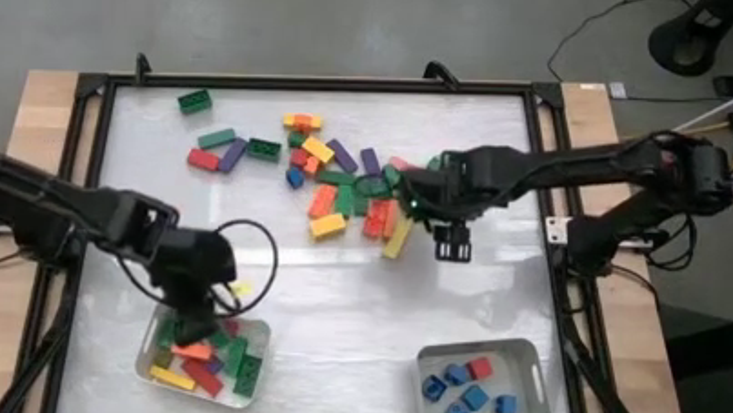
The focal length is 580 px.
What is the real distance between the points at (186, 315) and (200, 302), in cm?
3.2
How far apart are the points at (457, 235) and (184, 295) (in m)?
0.43
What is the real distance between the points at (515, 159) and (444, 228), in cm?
22.9
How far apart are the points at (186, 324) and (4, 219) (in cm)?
31.1
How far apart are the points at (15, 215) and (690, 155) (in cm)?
90.5
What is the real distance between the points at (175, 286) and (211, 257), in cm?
10.4
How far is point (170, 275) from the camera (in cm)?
77.6
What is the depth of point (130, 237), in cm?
70.2
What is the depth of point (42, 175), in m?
0.69
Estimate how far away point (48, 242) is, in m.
0.90
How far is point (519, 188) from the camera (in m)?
0.75
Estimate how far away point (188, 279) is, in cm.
79.5
